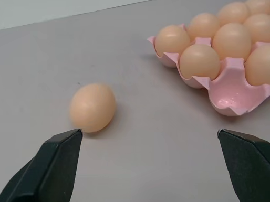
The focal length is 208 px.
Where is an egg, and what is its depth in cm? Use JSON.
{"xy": [93, 107], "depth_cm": 17.1}
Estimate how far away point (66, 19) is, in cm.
32.1
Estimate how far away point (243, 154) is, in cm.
8.2
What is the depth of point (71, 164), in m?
0.085
